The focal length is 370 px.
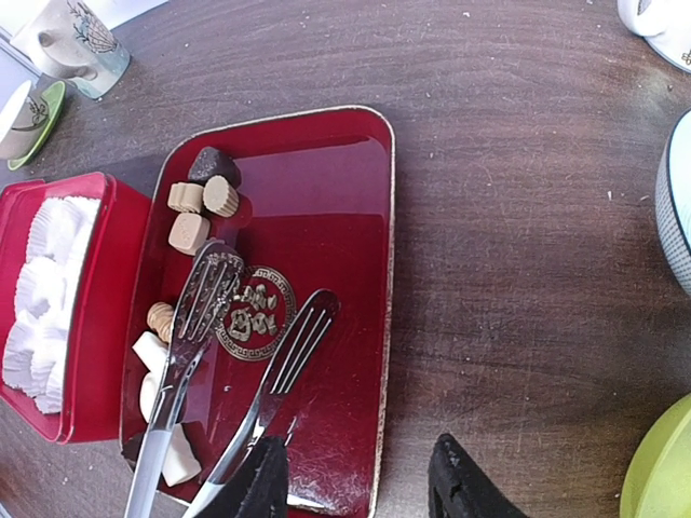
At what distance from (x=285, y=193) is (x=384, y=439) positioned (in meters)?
0.151

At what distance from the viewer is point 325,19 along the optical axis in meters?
0.267

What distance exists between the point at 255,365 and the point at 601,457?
191 mm

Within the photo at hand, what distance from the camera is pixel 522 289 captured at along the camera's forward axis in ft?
0.554

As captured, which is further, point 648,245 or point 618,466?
point 648,245

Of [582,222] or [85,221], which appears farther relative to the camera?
[85,221]

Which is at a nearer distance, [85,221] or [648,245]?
[648,245]

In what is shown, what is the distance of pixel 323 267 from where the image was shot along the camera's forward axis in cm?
19.9

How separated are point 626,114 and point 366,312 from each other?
0.677 feet

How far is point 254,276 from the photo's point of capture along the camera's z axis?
0.686 feet

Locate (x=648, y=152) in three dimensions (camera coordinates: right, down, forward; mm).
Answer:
(181, -63, 166)

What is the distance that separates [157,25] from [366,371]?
48.0 cm

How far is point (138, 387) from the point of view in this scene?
0.658ft

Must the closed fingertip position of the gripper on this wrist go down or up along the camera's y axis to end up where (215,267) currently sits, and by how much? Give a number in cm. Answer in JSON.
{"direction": "up", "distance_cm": 4.9}

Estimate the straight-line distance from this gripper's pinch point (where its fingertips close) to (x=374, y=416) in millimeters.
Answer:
81

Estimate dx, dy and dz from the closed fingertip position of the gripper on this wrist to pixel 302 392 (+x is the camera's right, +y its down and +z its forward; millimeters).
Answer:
(-27, 16, 90)

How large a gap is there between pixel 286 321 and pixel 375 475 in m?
0.093

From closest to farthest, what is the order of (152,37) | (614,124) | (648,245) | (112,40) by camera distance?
(648,245)
(614,124)
(112,40)
(152,37)

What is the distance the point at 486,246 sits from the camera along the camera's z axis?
18.0 cm

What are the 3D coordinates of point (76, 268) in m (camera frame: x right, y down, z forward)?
(-0.219, 0.009, 0.236)

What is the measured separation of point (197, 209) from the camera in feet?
0.718

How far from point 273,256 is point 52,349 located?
0.699 feet

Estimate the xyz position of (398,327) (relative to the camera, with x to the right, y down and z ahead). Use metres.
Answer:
(0.024, 0.036, 0.181)

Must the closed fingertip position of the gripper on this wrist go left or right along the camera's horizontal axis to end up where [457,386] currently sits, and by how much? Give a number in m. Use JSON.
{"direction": "right", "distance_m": 0.050}

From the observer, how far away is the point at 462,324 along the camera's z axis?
17.3 centimetres

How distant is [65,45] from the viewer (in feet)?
0.851

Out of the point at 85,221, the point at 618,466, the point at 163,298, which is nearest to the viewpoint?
the point at 618,466
